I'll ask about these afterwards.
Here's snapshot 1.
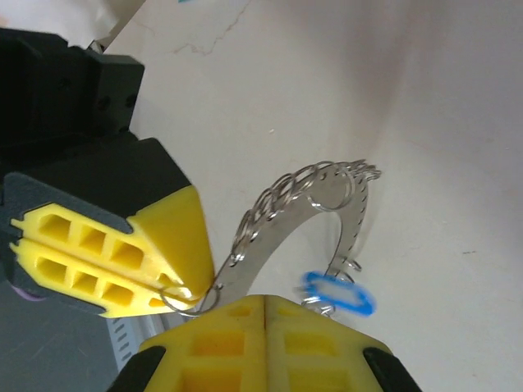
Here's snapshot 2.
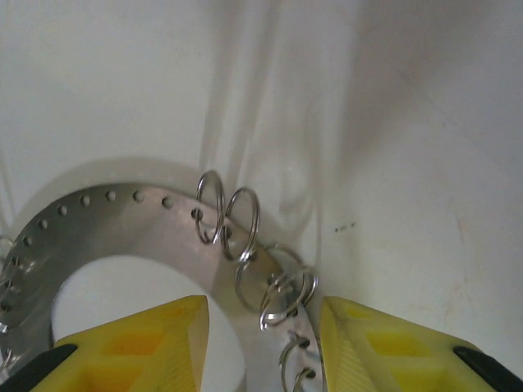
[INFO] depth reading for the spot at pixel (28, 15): 112 mm
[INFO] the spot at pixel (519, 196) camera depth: 89 mm
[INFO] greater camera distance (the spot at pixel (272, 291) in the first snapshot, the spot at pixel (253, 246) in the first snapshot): The spot at pixel (272, 291) in the first snapshot
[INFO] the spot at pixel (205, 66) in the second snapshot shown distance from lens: 102 mm
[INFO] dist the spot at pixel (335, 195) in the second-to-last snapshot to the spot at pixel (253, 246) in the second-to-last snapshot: 46 mm
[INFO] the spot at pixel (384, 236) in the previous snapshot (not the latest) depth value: 247 mm
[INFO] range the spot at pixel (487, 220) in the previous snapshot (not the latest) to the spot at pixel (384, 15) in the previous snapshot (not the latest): 199 mm
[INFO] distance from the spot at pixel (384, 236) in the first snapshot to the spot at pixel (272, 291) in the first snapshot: 107 mm
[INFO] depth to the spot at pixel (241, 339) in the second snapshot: 116 mm
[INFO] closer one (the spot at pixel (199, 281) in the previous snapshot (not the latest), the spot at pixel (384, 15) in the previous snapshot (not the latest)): The spot at pixel (199, 281) in the previous snapshot (not the latest)
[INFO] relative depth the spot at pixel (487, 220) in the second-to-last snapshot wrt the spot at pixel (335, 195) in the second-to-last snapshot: 71 mm
